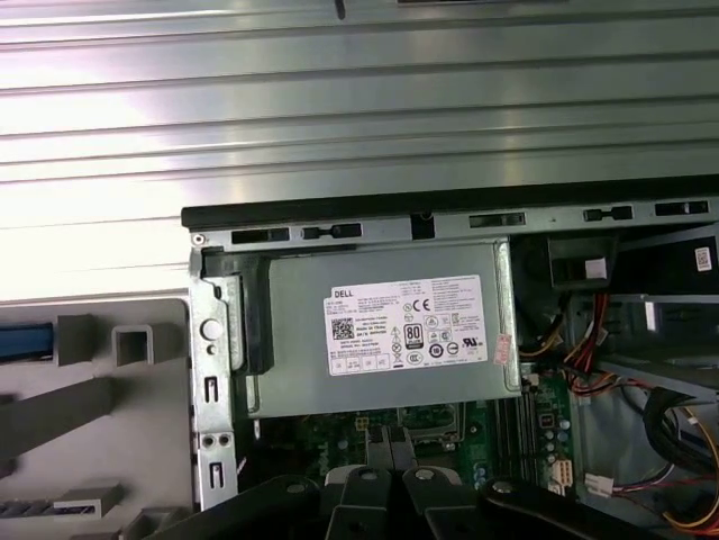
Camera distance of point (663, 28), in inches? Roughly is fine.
The range from the camera to point (663, 28) is 16in.
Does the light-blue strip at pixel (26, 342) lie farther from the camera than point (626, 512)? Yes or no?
No
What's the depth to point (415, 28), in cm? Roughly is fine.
The estimated depth of point (415, 28) from the camera is 39cm.
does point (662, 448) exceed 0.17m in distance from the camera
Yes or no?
Yes
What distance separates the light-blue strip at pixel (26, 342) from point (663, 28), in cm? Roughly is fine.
From the light-blue strip at pixel (26, 342) to point (663, 28) it is 58cm.
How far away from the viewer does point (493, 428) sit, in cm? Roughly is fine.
From where the picture was taken, point (493, 428) is about 35cm away.
